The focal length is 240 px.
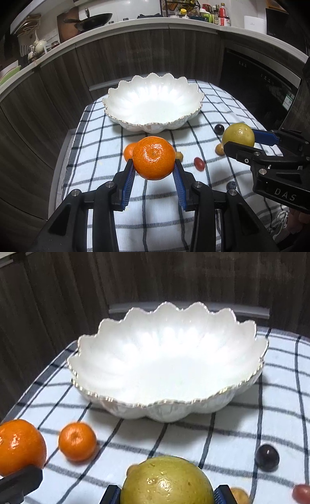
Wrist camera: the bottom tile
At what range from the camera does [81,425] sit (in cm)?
26.7

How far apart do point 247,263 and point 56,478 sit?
72.0 cm

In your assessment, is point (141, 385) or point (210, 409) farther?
point (141, 385)

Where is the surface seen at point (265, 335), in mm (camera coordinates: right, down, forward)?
(218, -94, 440)

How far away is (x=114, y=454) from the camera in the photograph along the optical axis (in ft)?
0.88

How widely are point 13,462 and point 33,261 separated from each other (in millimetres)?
1018

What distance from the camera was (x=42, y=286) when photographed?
920 millimetres

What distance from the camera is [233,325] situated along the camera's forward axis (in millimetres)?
381

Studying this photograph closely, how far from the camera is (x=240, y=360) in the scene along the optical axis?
34.6cm

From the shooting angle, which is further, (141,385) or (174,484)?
(141,385)

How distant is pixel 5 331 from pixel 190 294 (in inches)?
29.18

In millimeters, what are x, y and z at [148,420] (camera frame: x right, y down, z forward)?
(-8, 55, 304)

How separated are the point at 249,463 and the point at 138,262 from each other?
2.398ft

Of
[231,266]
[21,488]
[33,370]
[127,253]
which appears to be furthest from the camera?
[33,370]

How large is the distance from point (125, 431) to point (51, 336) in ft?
3.19

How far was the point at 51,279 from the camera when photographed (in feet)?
2.92

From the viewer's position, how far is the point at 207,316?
0.42m

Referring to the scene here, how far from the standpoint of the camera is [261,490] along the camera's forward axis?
198 mm

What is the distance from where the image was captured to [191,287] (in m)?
0.74

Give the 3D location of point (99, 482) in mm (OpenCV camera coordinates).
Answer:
(-62, 112, 238)

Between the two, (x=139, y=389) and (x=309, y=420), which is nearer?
(x=309, y=420)

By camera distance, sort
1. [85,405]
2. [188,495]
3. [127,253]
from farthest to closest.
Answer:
[127,253], [85,405], [188,495]

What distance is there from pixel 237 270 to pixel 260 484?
64.8 cm
